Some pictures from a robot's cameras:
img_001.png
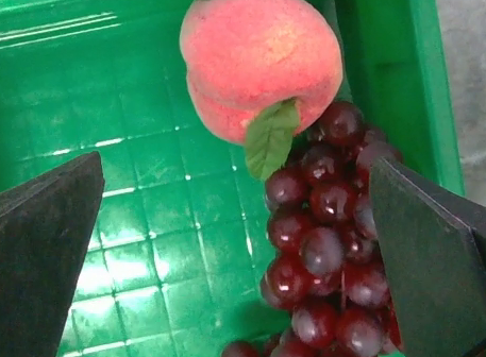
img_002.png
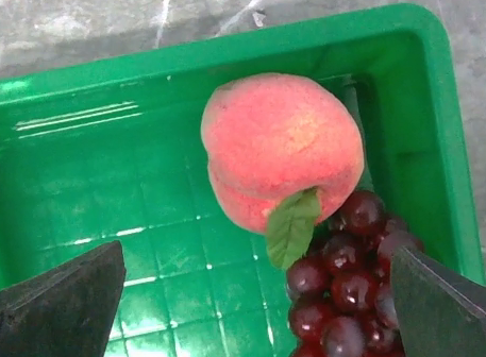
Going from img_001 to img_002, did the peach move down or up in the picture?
down
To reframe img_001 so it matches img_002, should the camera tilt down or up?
up
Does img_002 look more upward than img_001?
yes
